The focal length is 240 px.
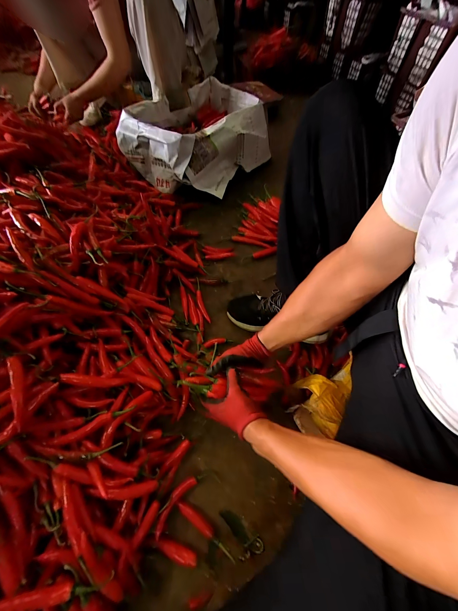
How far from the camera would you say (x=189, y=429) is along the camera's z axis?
537mm

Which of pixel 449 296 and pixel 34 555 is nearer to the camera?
pixel 449 296

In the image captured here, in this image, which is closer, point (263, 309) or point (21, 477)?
point (21, 477)

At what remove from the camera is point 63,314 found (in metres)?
0.503

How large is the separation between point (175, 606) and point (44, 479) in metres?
0.324

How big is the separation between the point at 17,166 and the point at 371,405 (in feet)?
3.367

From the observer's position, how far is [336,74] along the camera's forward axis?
164.5 cm

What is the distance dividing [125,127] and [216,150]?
348 mm

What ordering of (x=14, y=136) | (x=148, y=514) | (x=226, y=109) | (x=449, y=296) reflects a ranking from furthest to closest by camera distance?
(x=226, y=109) > (x=14, y=136) > (x=148, y=514) > (x=449, y=296)

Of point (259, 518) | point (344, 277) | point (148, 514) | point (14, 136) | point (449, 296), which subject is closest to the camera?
point (449, 296)

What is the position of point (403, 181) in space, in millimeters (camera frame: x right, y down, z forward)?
(171, -121, 231)

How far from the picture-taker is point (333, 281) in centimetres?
36.0

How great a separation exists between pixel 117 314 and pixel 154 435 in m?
0.285

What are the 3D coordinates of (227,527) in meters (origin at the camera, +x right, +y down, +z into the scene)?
(-0.002, 0.432, 0.461)

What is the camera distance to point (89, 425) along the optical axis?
0.434 meters

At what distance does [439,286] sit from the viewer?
0.714 ft

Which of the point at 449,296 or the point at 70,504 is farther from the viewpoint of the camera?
the point at 70,504

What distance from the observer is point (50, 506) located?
0.385 meters

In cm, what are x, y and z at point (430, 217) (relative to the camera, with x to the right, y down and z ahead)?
(18.9, -8.2, 22.1)

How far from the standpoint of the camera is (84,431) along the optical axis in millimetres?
428

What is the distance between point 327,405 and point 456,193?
15.18 inches

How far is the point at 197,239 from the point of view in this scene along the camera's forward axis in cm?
81.9

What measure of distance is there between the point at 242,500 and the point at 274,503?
0.067 metres
